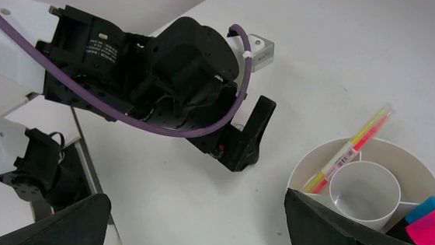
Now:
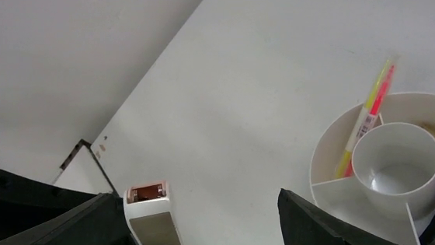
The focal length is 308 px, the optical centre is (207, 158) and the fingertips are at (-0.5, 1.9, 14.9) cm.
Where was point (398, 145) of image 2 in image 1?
[367, 181]
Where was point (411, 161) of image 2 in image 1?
[369, 197]
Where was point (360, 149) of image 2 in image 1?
[338, 175]
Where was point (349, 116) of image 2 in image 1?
[335, 144]
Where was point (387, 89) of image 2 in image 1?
[374, 133]
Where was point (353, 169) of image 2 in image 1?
[329, 189]
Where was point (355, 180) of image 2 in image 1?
[325, 198]
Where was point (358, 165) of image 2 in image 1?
[333, 187]
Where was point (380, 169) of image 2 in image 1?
[342, 196]
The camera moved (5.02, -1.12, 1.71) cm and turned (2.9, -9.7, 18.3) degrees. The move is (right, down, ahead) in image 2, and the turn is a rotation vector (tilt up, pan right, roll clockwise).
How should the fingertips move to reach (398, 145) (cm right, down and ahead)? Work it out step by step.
Match in image 1: (367, 181)
Lens distortion: small
Corrected for the turn = (367, 181) rotated by (-2.9, 9.7, -18.3) degrees = (441, 134)
Parallax in x = 441 - 398 = 43 px
Pixels from centre = 441 - 207 = 234 px
Depth = (focal length * move right - pixels from centre * move ahead) / parallax = (308 * 5.02 - 234 * 1.71) / 43 = (1546.16 - 400.14) / 43 = 1146.02 / 43 = 26.7 cm
Right of the camera ~ 16.8 cm
Down from the camera ~ -1.2 cm
From the fingertips = (right, down, depth) - fingertips = (16.8, -1.2, 26.7) - (-0.5, 1.9, 14.9) = (17.3, -3.1, 11.8) cm
Between the fingers? no
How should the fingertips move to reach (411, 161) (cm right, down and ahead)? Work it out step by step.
Match in image 1: (369, 197)
Lens distortion: small
Corrected for the turn = (369, 197) rotated by (-2.9, 9.7, -18.3) degrees = (450, 150)
Parallax in x = 450 - 411 = 39 px
Pixels from centre = 450 - 207 = 243 px
Depth = (focal length * move right - pixels from centre * move ahead) / parallax = (308 * 5.02 - 243 * 1.71) / 39 = (1546.16 - 415.53) / 39 = 1130.63 / 39 = 29.0 cm
Right of the camera ~ 19.5 cm
Down from the camera ~ 0.3 cm
From the fingertips = (right, down, depth) - fingertips = (19.5, 0.3, 29.0) - (-0.5, 1.9, 14.9) = (20.0, -1.6, 14.1) cm
Between the fingers? no
